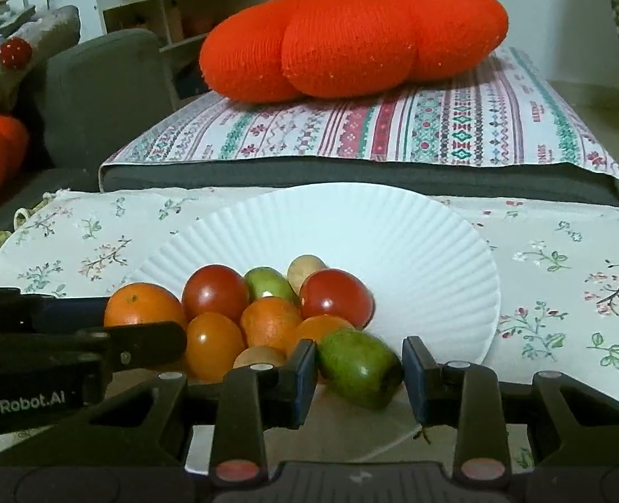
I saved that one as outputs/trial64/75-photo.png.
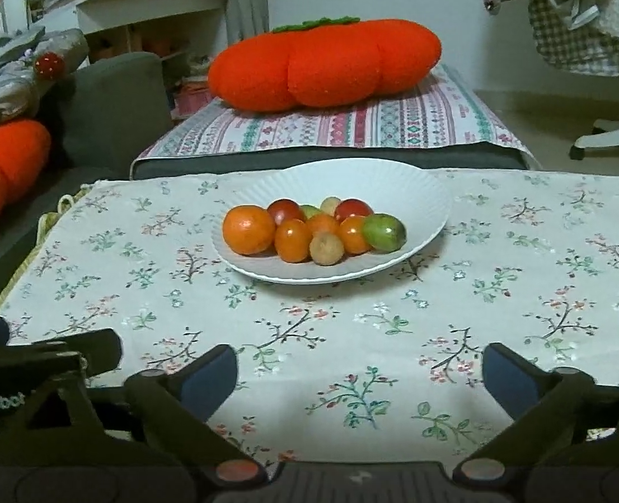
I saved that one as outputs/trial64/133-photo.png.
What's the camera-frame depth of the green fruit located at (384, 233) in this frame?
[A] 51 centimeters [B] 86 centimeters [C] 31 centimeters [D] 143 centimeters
C
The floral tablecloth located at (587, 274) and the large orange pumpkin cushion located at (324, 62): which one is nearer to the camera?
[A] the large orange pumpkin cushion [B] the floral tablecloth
B
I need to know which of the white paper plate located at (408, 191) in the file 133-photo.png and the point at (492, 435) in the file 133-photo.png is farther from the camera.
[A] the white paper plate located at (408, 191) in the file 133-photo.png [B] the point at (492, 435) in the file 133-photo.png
A
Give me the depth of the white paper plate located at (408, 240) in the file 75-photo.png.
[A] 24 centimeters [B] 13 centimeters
A
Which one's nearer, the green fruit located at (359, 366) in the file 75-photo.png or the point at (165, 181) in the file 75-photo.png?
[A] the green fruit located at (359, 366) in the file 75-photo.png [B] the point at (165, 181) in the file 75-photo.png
A
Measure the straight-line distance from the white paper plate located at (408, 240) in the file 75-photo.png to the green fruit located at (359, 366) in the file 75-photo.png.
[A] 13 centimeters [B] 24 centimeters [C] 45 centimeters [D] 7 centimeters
A
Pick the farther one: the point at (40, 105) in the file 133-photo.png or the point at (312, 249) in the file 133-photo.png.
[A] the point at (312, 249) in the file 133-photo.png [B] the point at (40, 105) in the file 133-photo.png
B
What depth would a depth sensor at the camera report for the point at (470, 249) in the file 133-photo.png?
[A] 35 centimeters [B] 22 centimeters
A
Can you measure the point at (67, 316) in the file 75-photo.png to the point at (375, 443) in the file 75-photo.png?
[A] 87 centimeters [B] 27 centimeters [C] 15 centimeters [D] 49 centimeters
C
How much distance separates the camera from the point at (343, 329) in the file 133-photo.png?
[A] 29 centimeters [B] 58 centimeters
A
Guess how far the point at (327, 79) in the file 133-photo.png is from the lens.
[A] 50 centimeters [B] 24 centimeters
A
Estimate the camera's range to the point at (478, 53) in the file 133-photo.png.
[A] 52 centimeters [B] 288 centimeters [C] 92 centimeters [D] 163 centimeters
D
